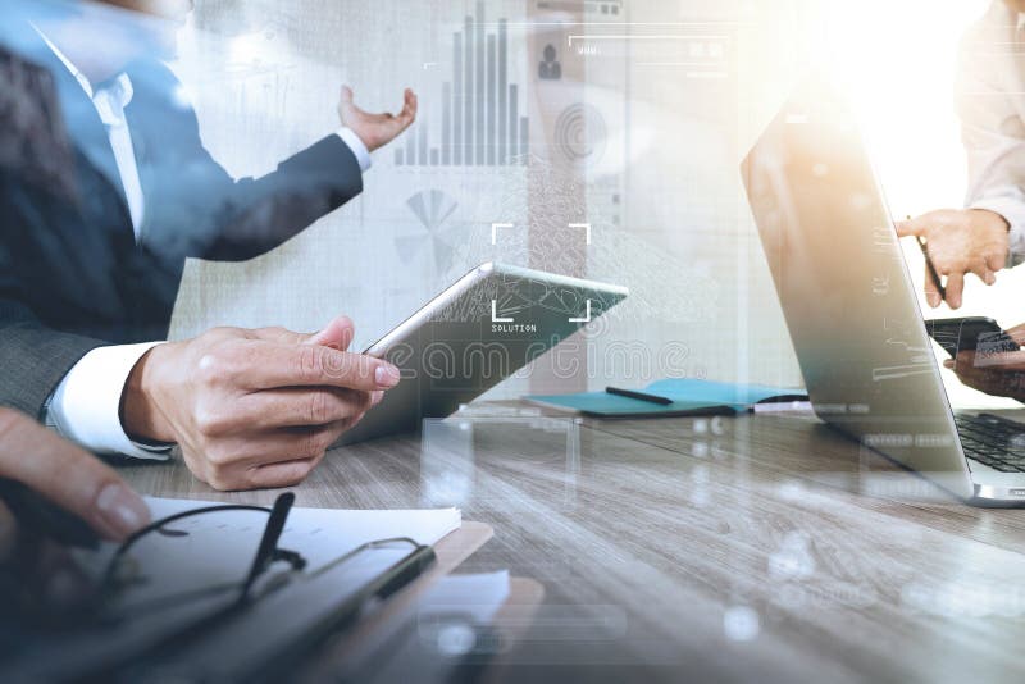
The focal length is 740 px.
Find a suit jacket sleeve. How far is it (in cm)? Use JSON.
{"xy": [219, 196], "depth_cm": 110.8}
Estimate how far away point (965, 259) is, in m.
0.806
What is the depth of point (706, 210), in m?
1.124
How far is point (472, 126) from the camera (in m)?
1.021
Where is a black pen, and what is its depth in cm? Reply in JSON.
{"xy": [930, 267], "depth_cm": 79.1}
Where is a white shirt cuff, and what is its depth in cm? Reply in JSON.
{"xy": [99, 402], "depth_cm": 59.0}
